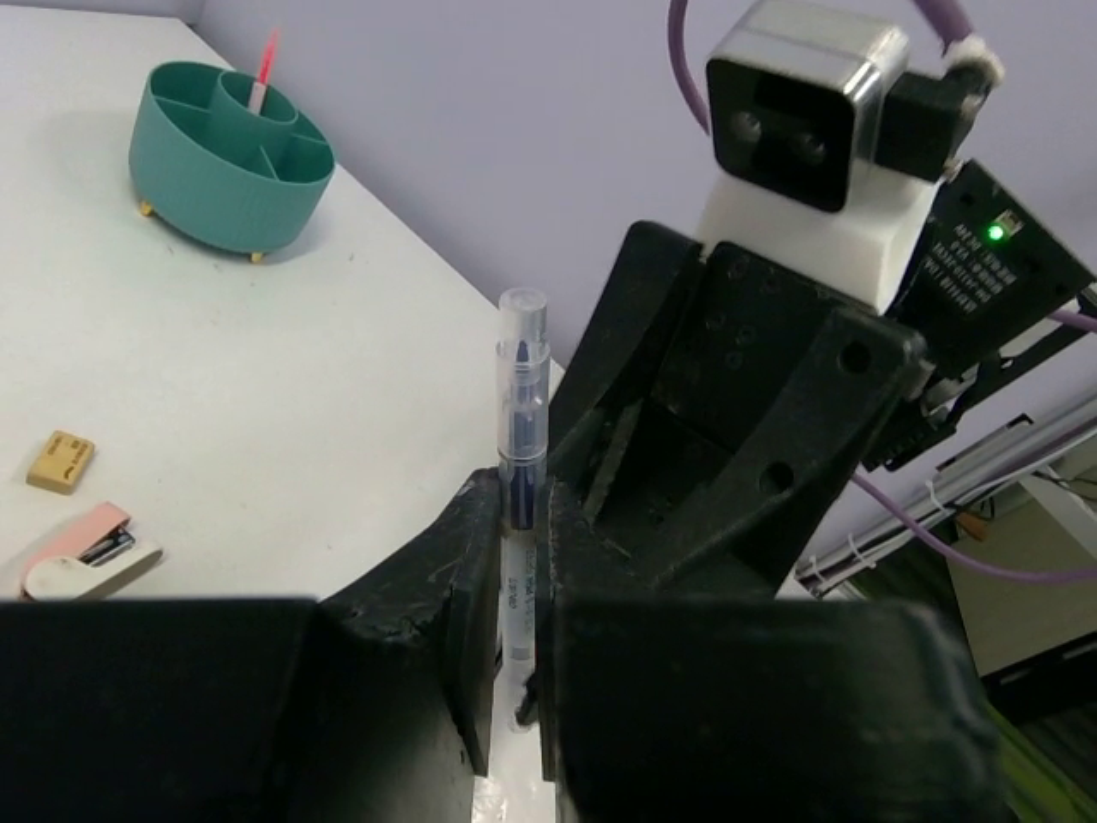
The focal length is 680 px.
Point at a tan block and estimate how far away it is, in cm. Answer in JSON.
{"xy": [60, 460], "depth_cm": 37.4}
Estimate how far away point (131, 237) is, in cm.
52.0
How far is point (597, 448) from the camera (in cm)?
19.2
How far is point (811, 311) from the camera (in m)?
0.174
